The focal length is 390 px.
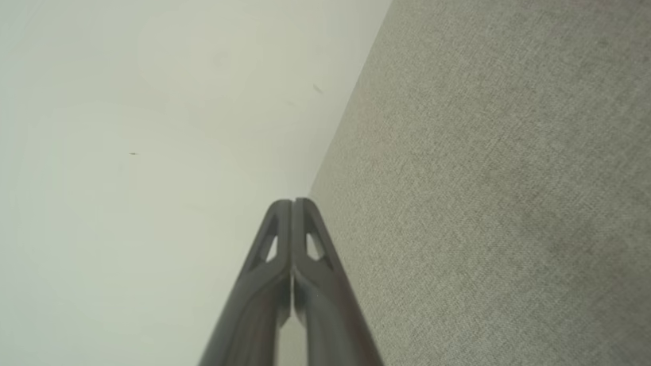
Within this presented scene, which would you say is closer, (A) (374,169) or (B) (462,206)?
(B) (462,206)

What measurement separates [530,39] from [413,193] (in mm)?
118

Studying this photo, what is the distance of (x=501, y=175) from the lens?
0.21 m

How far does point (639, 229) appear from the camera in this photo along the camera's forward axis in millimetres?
139

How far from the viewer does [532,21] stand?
22.1cm

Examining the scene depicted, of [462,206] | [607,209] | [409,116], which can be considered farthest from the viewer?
[409,116]

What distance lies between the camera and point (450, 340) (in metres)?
0.20

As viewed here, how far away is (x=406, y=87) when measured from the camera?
1.131 feet

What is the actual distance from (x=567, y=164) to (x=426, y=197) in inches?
4.00

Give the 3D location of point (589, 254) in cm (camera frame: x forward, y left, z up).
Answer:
(15.3, -10.1, -2.8)

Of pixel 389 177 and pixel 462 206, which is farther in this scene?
pixel 389 177

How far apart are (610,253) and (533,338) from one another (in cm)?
4.6

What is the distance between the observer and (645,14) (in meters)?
0.16

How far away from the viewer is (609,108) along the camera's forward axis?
16.3 cm

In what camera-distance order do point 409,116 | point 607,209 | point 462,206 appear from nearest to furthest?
point 607,209 → point 462,206 → point 409,116

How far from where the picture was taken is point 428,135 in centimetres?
29.0

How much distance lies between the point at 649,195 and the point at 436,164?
13.5 centimetres

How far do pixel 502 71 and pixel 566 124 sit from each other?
0.211ft

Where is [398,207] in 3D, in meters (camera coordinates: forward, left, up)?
(0.298, -0.054, -0.019)

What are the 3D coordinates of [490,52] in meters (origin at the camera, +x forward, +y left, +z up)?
(0.249, -0.101, 0.080)

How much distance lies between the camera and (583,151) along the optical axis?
16.8cm

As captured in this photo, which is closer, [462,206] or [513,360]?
[513,360]

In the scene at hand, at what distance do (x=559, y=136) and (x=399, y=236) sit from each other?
131 mm
